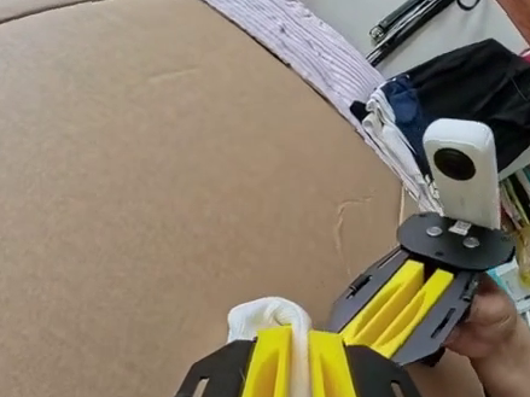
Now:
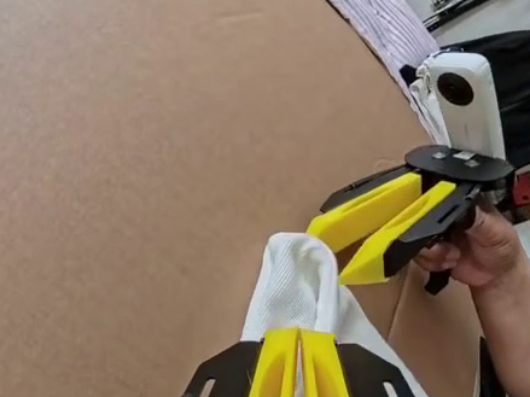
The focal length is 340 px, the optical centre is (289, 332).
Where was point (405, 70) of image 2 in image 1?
[354, 107]
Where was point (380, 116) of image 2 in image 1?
[336, 157]
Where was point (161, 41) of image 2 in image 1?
[86, 111]
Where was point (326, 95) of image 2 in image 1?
[275, 144]
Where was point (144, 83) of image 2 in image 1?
[69, 159]
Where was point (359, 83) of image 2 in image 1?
[308, 127]
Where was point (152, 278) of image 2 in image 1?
[95, 383]
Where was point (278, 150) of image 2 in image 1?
[227, 211]
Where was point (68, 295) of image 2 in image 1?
out of view
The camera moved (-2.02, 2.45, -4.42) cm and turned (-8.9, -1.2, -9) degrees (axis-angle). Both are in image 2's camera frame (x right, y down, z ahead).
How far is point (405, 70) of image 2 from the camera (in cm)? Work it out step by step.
In image 1: (354, 107)
Lens distortion: too large to triangulate
Depth by eye ≈ 72.9 cm
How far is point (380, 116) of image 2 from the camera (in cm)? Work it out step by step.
In image 1: (336, 157)
Lens distortion: too large to triangulate
Depth by eye ≈ 55.0 cm
